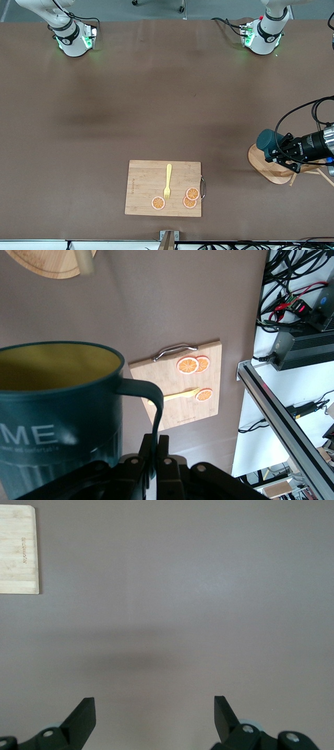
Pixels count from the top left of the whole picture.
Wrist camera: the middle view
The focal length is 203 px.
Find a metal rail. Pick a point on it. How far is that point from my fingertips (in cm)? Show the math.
Where the fingertips would meet: at (156, 453), depth: about 16.4 cm
Metal rail: at (276, 411), depth: about 47.9 cm
Ahead = object depth - fingertip depth = 47.9 - 16.4 = 31.5 cm
Right of the fingertips: about 26.7 cm
Down from the fingertips: about 2.0 cm
Straight-line distance = sqrt(ahead^2 + right^2 + down^2) = sqrt(31.5^2 + 26.7^2 + 2.0^2) = 41.3 cm
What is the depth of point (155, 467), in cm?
13.8
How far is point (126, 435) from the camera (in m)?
0.728
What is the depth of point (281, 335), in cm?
54.5
